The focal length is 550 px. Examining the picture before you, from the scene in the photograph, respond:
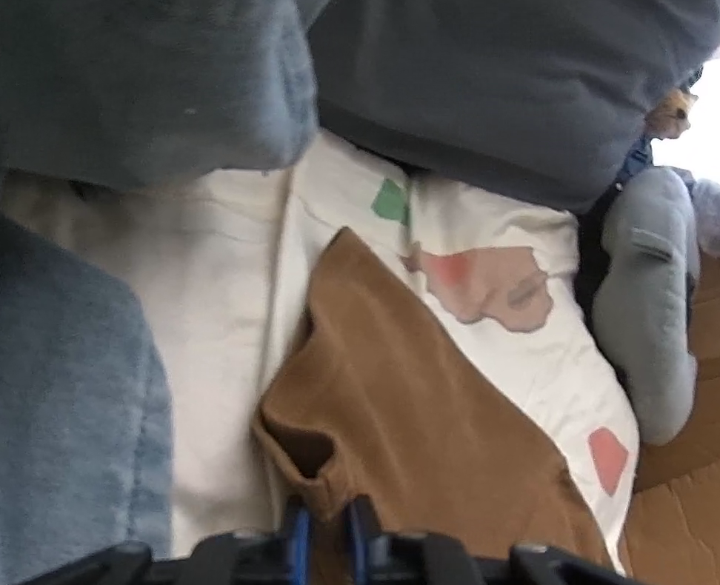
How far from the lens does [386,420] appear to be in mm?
228

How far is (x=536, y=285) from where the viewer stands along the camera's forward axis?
0.43m

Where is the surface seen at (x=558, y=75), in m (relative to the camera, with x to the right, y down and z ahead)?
(0.153, -0.172, 0.377)

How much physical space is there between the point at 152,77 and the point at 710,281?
28.85 inches

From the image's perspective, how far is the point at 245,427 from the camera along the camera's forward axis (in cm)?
18.1

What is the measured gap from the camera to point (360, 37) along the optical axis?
12.25 inches

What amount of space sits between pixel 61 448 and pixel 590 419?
0.40 metres

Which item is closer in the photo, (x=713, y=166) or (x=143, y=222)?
(x=143, y=222)

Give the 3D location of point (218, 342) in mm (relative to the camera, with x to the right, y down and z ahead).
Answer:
(-51, 18, 191)

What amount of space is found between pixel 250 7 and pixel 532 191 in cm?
40.0

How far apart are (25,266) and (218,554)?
0.298ft

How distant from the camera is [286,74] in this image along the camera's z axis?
0.502 ft

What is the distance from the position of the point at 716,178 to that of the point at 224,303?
2.204 ft

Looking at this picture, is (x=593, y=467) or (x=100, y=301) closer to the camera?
(x=100, y=301)

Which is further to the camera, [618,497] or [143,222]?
[618,497]

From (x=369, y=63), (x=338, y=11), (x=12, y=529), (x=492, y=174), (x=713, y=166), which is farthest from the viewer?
(x=713, y=166)

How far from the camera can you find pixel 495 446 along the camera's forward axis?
281 millimetres

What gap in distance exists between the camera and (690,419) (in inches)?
23.95

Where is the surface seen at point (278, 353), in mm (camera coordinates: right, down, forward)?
(-31, 23, 207)

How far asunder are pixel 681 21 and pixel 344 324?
0.41 meters

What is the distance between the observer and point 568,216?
19.03 inches

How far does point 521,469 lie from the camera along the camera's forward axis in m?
0.29

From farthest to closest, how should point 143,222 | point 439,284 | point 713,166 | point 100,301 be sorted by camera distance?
point 713,166 → point 439,284 → point 143,222 → point 100,301
